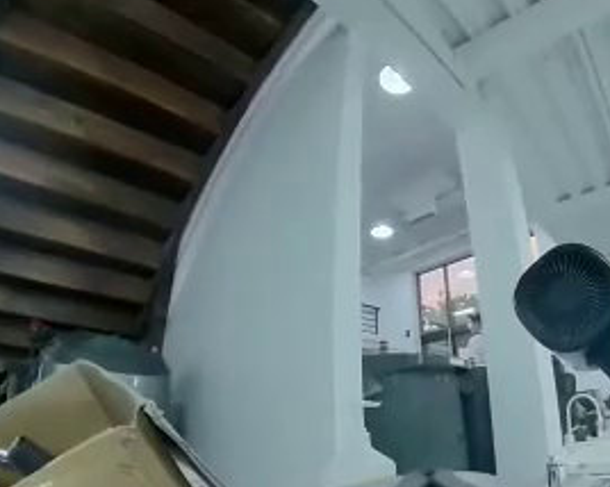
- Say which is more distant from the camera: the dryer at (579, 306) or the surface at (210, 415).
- the surface at (210, 415)
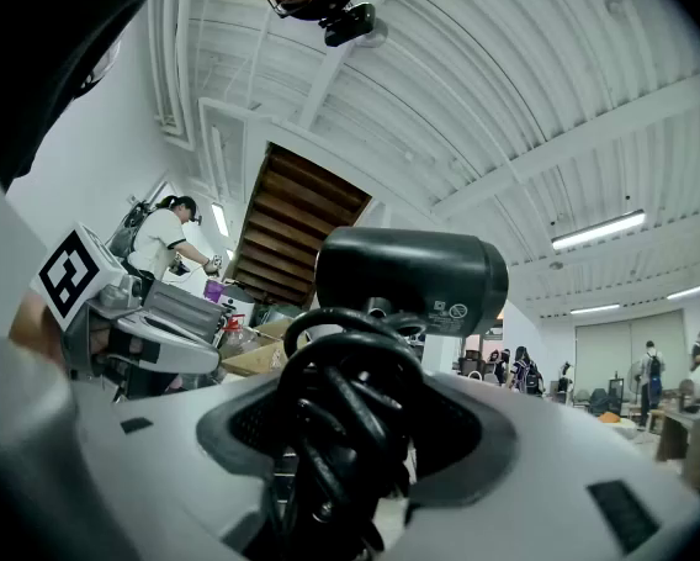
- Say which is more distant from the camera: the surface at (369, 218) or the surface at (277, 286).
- the surface at (277, 286)
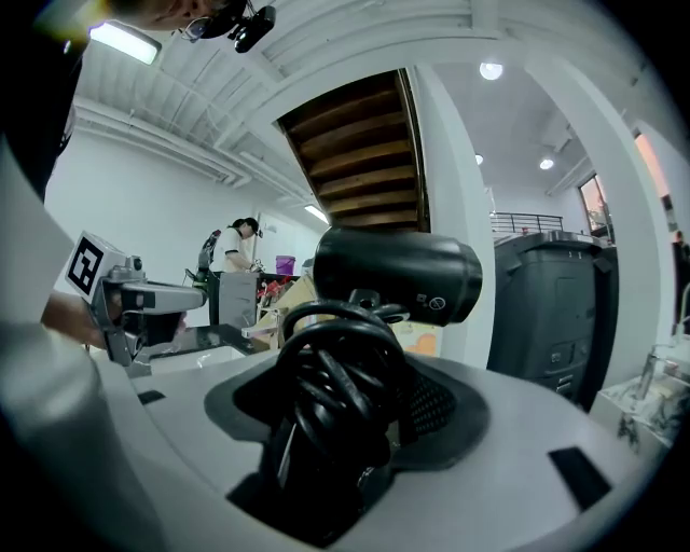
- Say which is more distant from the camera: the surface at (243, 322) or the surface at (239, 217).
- the surface at (239, 217)
